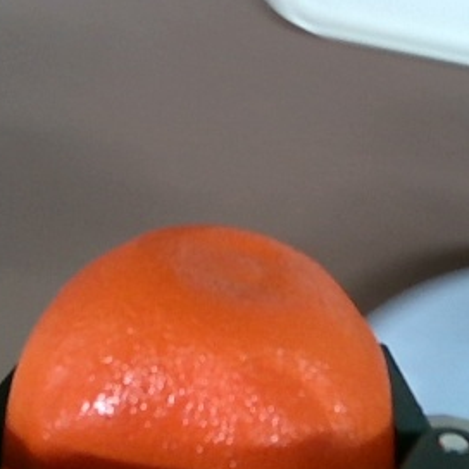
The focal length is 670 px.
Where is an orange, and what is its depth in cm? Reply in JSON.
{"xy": [202, 399], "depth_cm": 10.7}
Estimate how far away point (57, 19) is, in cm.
33.3
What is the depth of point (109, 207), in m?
0.35
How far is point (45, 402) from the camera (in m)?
0.11
